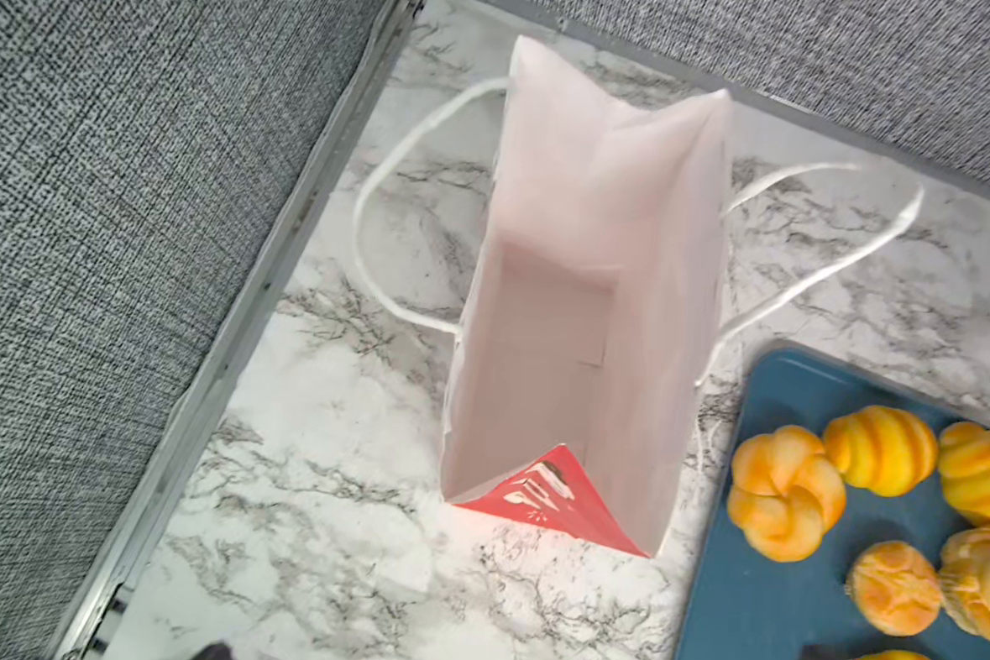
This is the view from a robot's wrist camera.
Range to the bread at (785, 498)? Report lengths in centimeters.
44 centimeters

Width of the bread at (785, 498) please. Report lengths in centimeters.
9 centimeters

